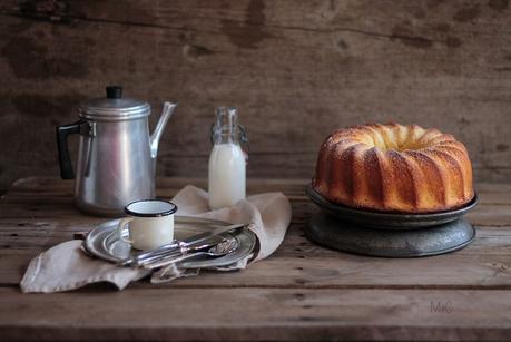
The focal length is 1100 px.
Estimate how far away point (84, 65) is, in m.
1.976
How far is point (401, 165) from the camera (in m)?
1.570
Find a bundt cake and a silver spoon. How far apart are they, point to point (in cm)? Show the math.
Bundt cake: pixel (394, 169), depth ≈ 157.2 cm
Silver spoon: pixel (172, 253), depth ≈ 153.6 cm
Offset across the image ≈ 33.6 cm
Depth offset = 157.2 − 153.6 = 3.6 cm
Distance = √(offset across the image² + depth offset²) = √(33.6² + 3.6²) = 33.8 cm
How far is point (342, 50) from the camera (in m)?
1.975
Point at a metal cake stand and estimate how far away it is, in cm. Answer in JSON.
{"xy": [387, 230], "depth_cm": 160.1}
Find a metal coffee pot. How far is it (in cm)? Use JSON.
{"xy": [112, 153], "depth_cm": 172.0}
